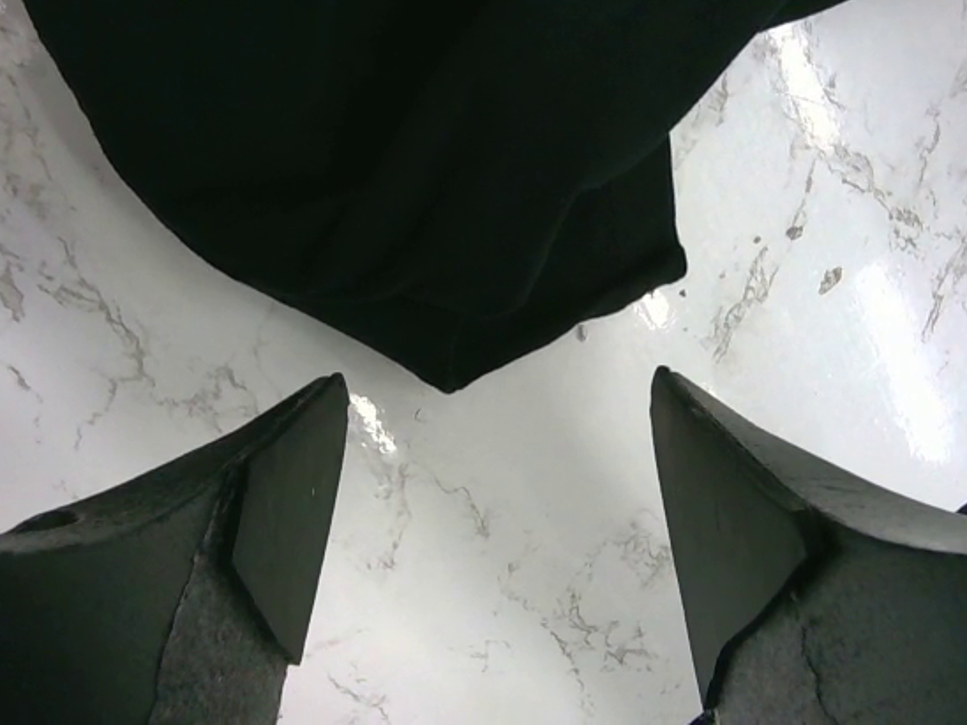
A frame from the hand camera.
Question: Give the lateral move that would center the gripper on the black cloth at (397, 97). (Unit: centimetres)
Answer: left 2.4 cm

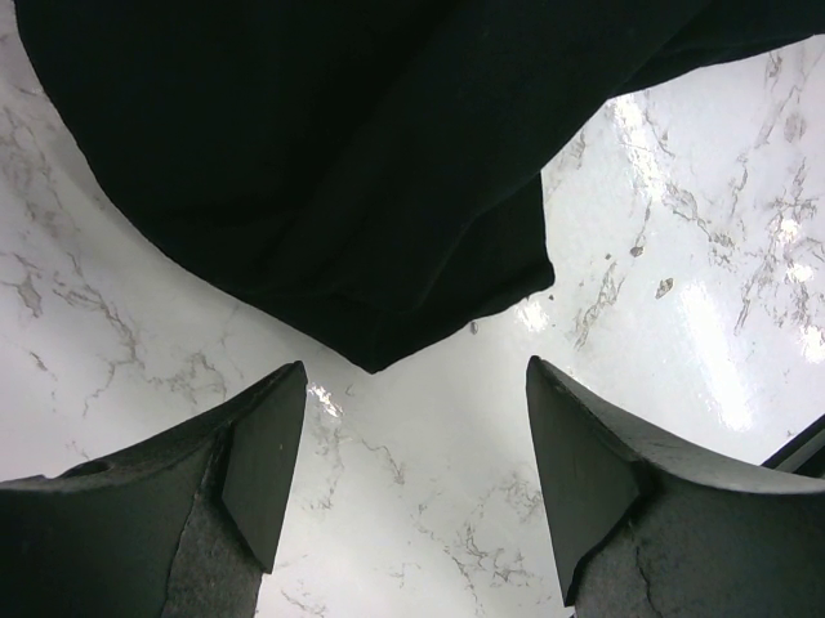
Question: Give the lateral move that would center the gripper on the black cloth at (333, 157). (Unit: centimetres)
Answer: left 2.6 cm

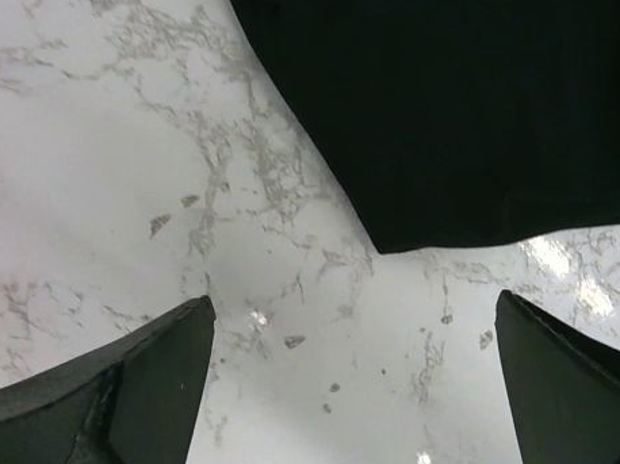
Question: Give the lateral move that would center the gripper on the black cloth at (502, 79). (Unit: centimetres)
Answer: right 7.7 cm

